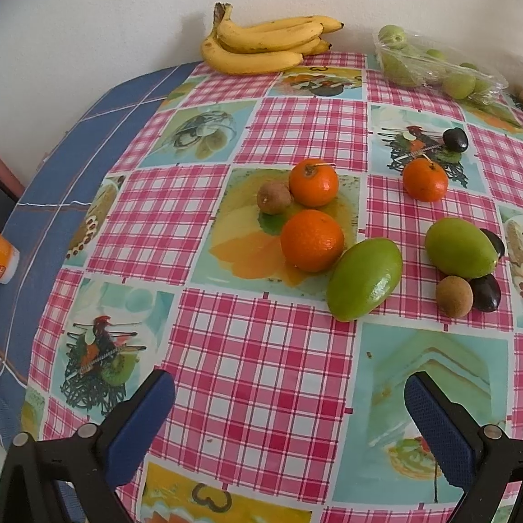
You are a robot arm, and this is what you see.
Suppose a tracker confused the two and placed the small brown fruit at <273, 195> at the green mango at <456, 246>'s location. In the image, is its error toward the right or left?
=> right
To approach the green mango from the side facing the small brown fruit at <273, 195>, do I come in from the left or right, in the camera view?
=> left
